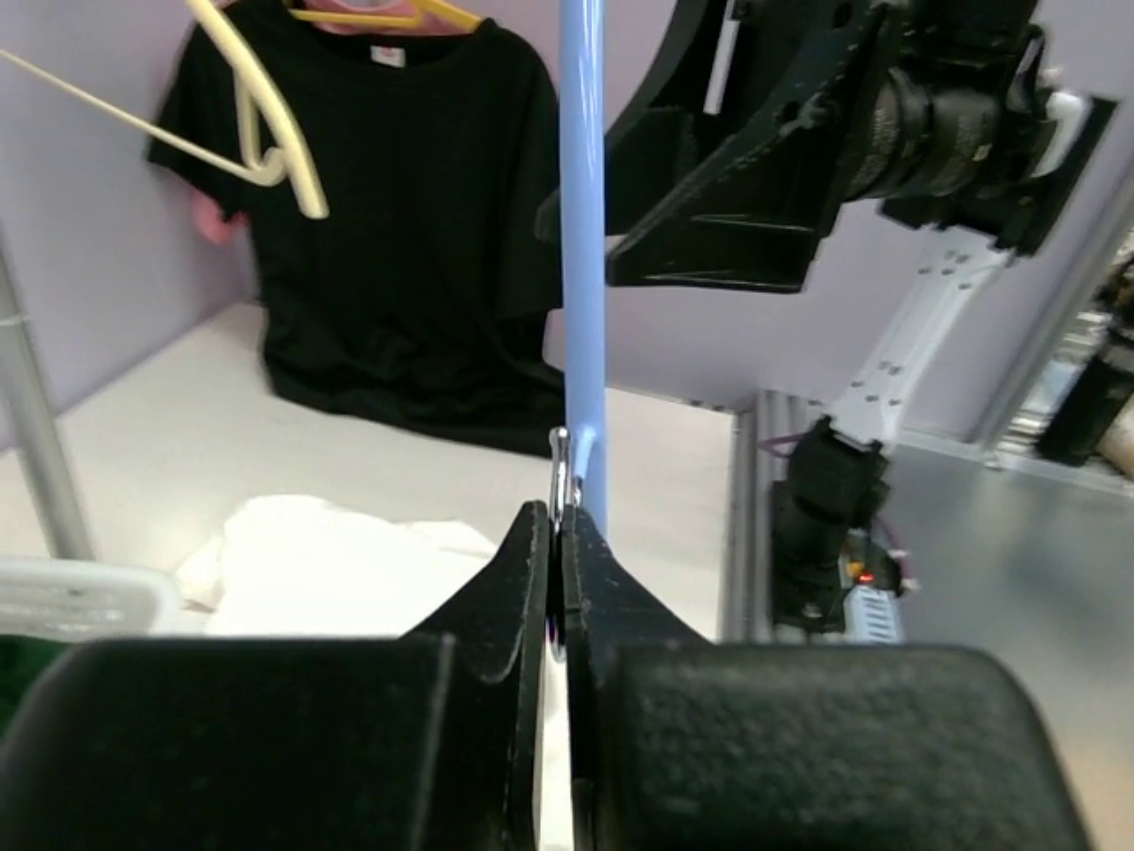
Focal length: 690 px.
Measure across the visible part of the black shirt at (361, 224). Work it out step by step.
True span: about 38.6 cm
Edge pixels: (344, 412), (379, 36)
Span in pixels = sqrt((379 - 344)^2 + (412 - 36)^2) = 378 px
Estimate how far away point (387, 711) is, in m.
0.03
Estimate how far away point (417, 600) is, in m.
0.55
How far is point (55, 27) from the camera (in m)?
0.62
